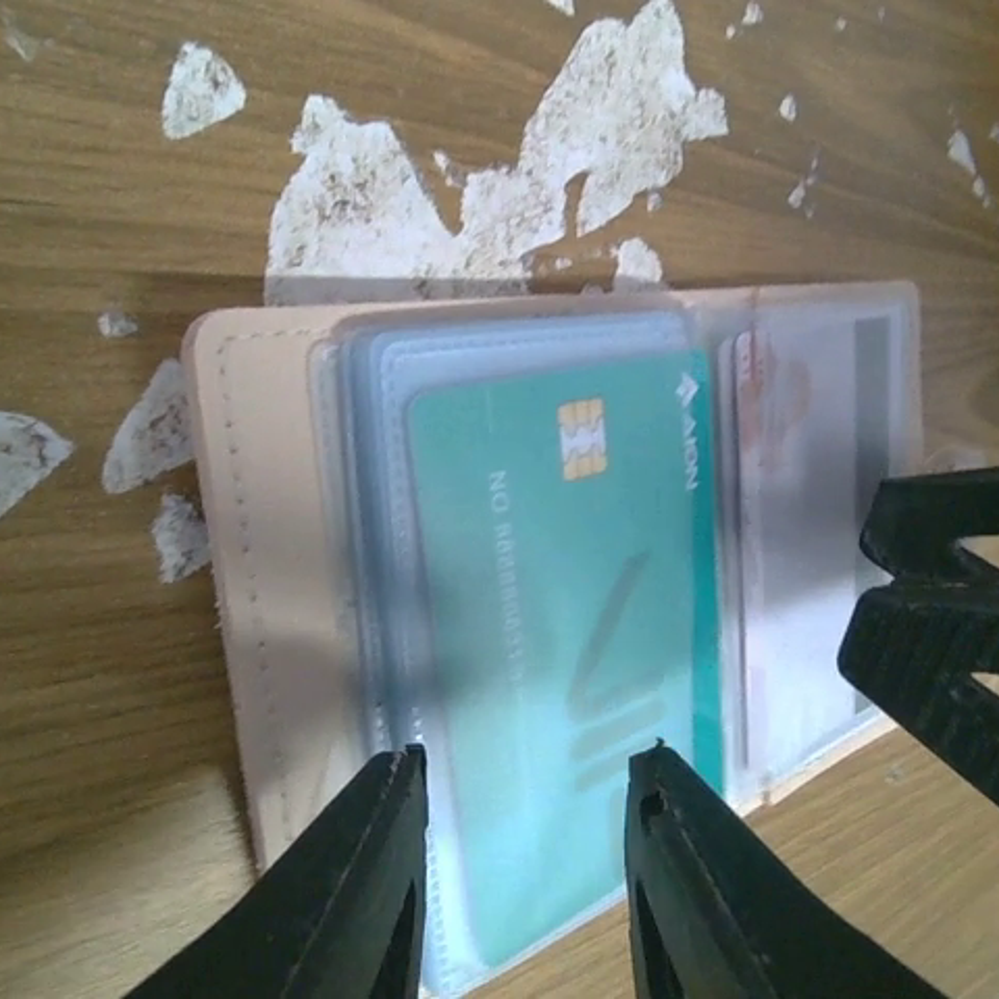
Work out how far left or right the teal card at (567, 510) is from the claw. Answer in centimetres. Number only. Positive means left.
-0.6
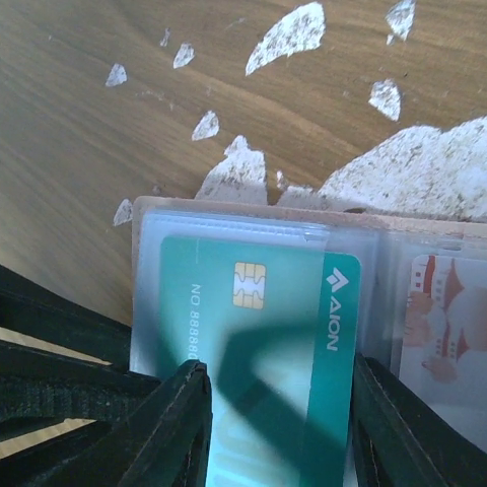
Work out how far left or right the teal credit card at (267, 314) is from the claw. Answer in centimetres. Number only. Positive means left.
+0.3
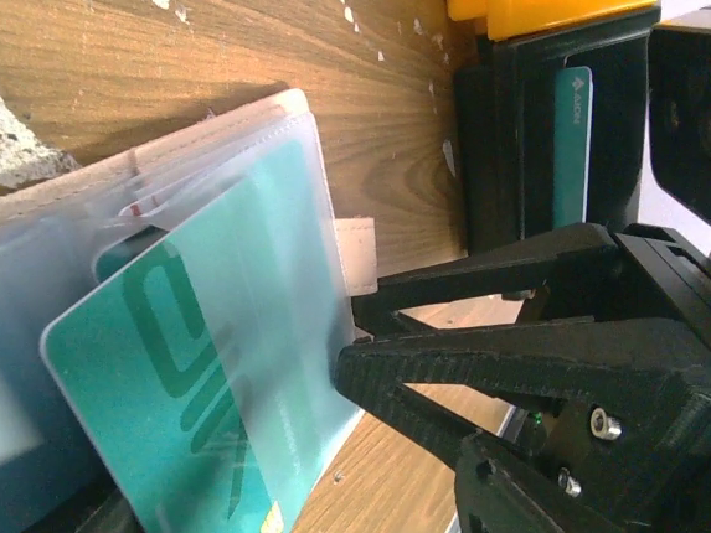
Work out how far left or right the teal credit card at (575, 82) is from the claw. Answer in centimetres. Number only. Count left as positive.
-10.7
